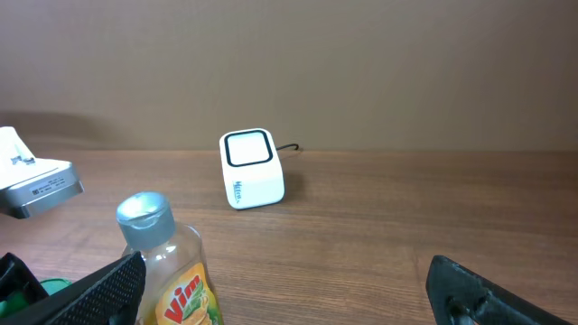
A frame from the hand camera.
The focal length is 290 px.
Query: What side-to-side motion aligns the claw with the bottle at (179, 298)? Use cm.
Result: Left by 7.0 centimetres
Query: How far must you still advance to be level with the bottle at (179, 298)? Use cm.
Result: 6.4 centimetres
Query: As viewed from the wrist camera, by how much is the bottle at (179, 298) above or below the gripper's line? Use cm.
Result: Down by 8.9 centimetres
